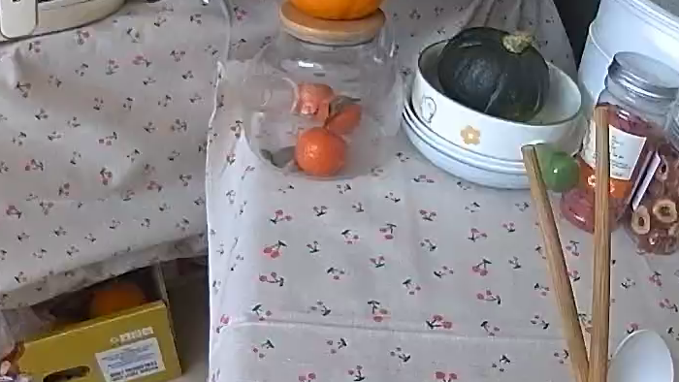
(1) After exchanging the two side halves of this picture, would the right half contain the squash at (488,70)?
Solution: no
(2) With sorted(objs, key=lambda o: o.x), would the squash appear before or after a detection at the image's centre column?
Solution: after
